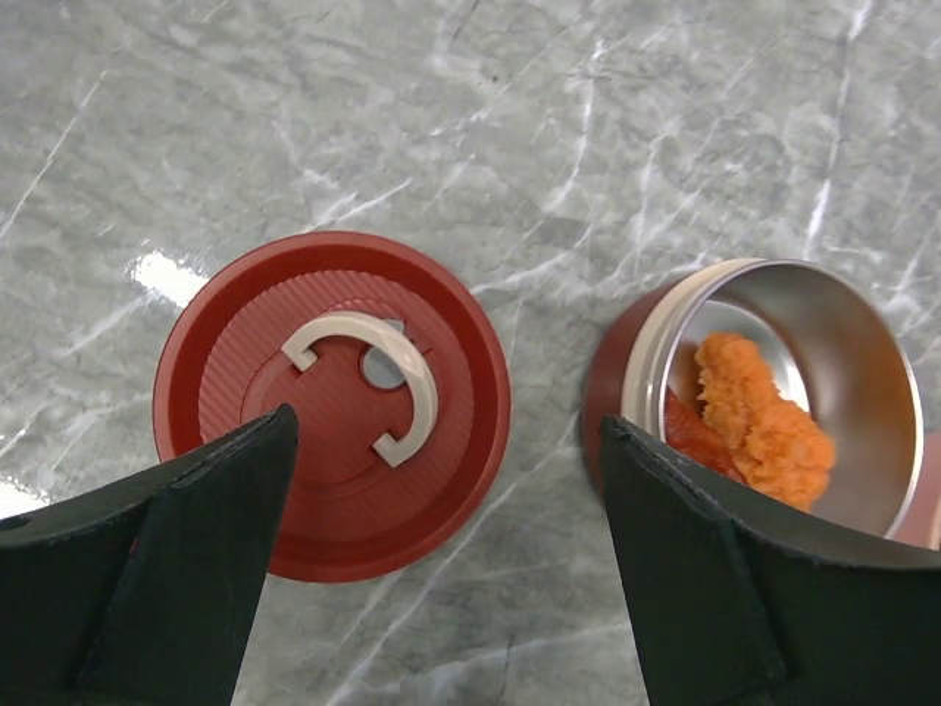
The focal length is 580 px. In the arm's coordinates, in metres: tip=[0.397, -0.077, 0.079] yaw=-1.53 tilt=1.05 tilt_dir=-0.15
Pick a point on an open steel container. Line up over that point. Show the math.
Open steel container: pixel (643, 386)
Going straight down, the gripper lands at: (409, 427)
Gap right in the picture ≈ 0.069 m
Gap up in the picture ≈ 0.014 m
Picture right, in the arm's axes = (cos(yaw), sin(yaw)) = (cos(-1.53), sin(-1.53)) = (0.041, -0.999)
Picture up, in the arm's axes = (-sin(yaw), cos(yaw)) = (0.999, 0.041)
Move = gap right * picture right + gap up * picture up = 0.069 * (0.041, -0.999) + 0.014 * (0.999, 0.041) = (0.017, -0.068) m
New position = tip + move = (0.397, -0.077) + (0.017, -0.068) = (0.414, -0.145) m
Distance to move = sqrt(0.017^2 + (-0.068)^2) = 0.070 m
Lined up before moving (within 0.02 m)? 0.070 >= 0.02, so no
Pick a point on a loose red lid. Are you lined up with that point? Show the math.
Loose red lid: pixel (331, 405)
Going straight down, the gripper lands at: (409, 427)
Gap right in the picture ≈ -0.025 m
Gap up in the picture ≈ 0.007 m
Picture right, in the arm's axes = (cos(yaw), sin(yaw)) = (cos(-1.53), sin(-1.53)) = (0.041, -0.999)
Picture up, in the arm's axes = (-sin(yaw), cos(yaw)) = (0.999, 0.041)
Move = gap right * picture right + gap up * picture up = -0.025 * (0.041, -0.999) + 0.007 * (0.999, 0.041) = (0.006, 0.025) m
New position = tip + move = (0.397, -0.077) + (0.006, 0.025) = (0.403, -0.052) m
Distance to move = sqrt(0.006^2 + 0.025^2) = 0.026 m
Lined up (within 0.02 m)? 0.026 >= 0.02, so no
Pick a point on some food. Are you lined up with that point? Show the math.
Food: pixel (757, 412)
Going straight down, the gripper lands at: (409, 427)
Gap right in the picture ≈ 0.125 m
Gap up in the picture ≈ 0.007 m
Picture right, in the arm's axes = (cos(yaw), sin(yaw)) = (cos(-1.53), sin(-1.53)) = (0.041, -0.999)
Picture up, in the arm's axes = (-sin(yaw), cos(yaw)) = (0.999, 0.041)
Move = gap right * picture right + gap up * picture up = 0.125 * (0.041, -0.999) + 0.007 * (0.999, 0.041) = (0.012, -0.125) m
New position = tip + move = (0.397, -0.077) + (0.012, -0.125) = (0.409, -0.202) m
Distance to move = sqrt(0.012^2 + (-0.125)^2) = 0.126 m
Lined up (within 0.02 m)? 0.126 >= 0.02, so no
